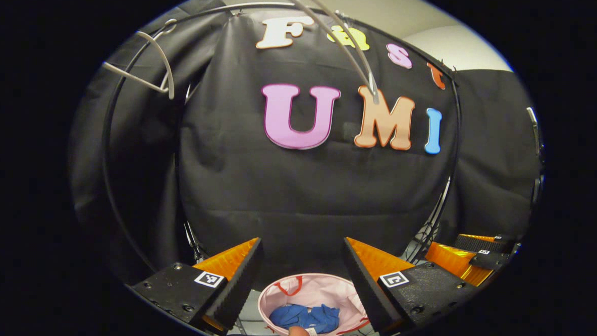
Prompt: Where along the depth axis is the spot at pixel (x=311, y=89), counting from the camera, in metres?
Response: 0.558 metres

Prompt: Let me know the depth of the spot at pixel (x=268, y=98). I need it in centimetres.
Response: 55.2 centimetres

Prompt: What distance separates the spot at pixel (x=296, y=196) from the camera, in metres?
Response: 0.628 metres

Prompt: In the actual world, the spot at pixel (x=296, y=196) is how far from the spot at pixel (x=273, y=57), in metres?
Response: 0.661 metres

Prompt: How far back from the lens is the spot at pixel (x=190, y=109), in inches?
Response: 19.6 inches

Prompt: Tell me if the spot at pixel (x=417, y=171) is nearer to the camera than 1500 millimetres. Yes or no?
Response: Yes

